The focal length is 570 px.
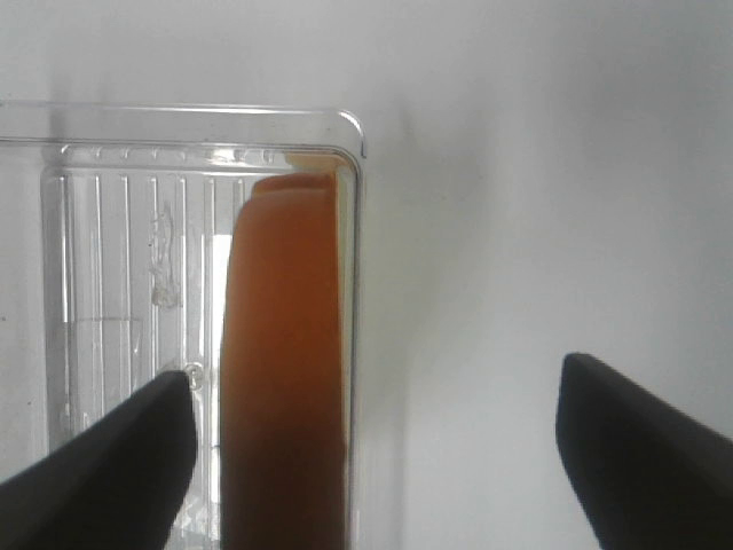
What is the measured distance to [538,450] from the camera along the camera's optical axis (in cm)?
22.9

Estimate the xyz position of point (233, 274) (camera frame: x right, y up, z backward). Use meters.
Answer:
(-0.023, -0.003, -0.099)

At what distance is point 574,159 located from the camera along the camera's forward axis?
0.217 metres

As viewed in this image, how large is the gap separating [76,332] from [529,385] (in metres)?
0.182

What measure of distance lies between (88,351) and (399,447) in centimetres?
13.1

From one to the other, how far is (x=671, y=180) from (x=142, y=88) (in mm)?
203

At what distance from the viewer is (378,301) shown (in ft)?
0.743

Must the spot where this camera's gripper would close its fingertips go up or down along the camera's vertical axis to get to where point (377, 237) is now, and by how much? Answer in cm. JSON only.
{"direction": "up", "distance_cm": 3.8}

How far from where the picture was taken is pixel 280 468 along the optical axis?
0.089 metres

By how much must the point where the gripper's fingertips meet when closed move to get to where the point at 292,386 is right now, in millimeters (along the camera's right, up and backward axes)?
(-12, 11, 31)

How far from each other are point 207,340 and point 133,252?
46mm

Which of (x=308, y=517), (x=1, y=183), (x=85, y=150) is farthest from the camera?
(x=85, y=150)

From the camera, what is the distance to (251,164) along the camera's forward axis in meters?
0.223

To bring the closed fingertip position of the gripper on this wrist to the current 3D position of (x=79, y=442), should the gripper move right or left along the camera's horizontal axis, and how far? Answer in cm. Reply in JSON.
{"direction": "left", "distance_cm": 4.5}

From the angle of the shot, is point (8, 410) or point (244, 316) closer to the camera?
point (244, 316)

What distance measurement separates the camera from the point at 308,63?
219 mm

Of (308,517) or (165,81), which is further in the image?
(165,81)

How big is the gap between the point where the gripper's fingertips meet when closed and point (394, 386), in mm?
112

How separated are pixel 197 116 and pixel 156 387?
0.463 feet

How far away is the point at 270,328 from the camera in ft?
0.297

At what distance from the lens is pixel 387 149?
220 millimetres

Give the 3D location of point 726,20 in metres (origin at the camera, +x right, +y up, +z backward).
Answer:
(0.131, 0.086, -0.211)

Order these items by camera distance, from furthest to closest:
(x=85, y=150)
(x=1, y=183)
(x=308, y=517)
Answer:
(x=85, y=150) → (x=1, y=183) → (x=308, y=517)

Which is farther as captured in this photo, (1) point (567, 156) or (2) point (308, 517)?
(1) point (567, 156)

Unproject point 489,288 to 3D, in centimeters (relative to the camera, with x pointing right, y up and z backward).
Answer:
(4.8, -1.3, -22.4)

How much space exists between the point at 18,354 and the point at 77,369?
24mm

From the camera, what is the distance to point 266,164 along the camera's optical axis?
0.732ft
